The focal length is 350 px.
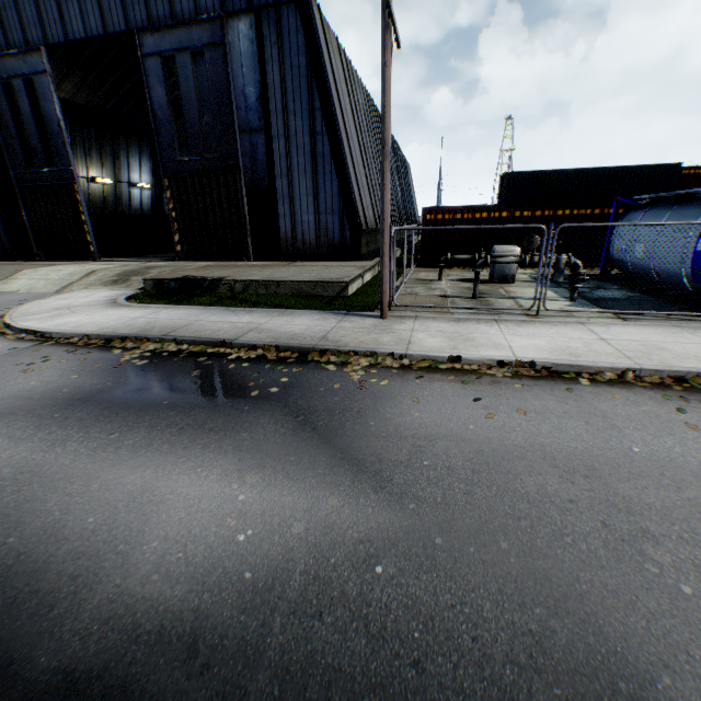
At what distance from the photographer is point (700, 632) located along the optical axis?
224cm

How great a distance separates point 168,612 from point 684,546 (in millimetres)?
3979

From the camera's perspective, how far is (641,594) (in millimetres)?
2473

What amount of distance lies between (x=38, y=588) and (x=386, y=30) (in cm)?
964

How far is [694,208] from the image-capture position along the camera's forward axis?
377 inches

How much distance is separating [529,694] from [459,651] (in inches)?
15.5

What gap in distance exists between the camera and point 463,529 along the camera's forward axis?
3025 mm

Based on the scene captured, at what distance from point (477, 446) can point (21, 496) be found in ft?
15.9

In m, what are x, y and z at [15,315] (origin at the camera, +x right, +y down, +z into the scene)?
(-9.72, -1.00, 10.18)

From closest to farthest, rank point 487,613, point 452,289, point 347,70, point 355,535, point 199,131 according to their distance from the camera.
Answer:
point 487,613, point 355,535, point 452,289, point 199,131, point 347,70

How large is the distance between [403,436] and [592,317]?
7084mm

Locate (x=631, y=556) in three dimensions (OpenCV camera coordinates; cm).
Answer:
(220, 162, 275)

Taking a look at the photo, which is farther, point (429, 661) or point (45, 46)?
point (45, 46)

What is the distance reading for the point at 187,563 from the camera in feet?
9.12

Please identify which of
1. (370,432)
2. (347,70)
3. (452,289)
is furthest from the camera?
(347,70)

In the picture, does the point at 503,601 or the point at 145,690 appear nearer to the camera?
the point at 145,690

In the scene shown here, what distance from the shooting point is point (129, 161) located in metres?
33.8

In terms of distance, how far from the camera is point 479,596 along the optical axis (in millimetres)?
2484

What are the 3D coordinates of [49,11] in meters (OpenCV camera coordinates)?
(-14.77, -16.65, 17.22)

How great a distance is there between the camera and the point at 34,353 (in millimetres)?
7648

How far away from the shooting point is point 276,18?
15.1m

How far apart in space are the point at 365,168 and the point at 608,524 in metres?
20.6
